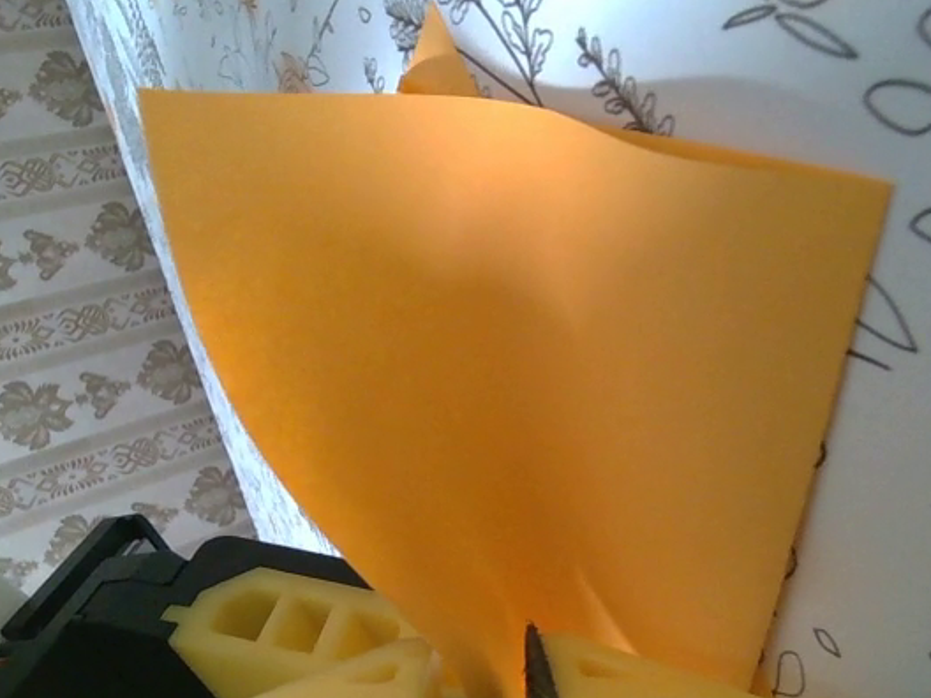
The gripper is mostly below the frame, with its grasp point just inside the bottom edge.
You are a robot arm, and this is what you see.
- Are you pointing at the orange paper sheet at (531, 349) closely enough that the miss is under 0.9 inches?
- nope
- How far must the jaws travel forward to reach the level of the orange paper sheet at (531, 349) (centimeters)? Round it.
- Around 1 centimeter to go.
